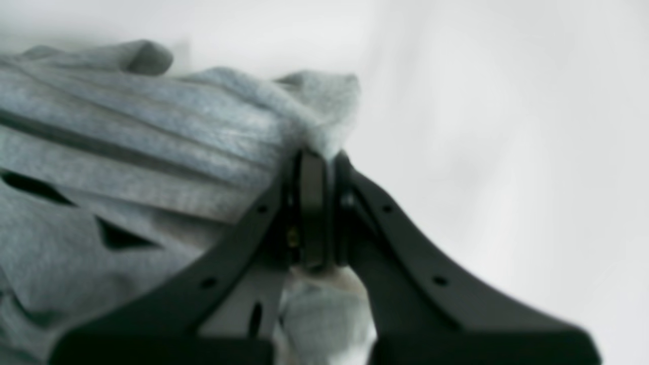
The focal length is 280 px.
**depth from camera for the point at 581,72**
261 mm

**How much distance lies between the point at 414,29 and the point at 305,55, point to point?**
107 mm

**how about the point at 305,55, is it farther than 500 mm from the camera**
no

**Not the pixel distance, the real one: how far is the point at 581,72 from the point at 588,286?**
196 mm

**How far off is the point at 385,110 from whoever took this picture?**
248 mm

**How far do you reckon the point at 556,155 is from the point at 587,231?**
70 mm

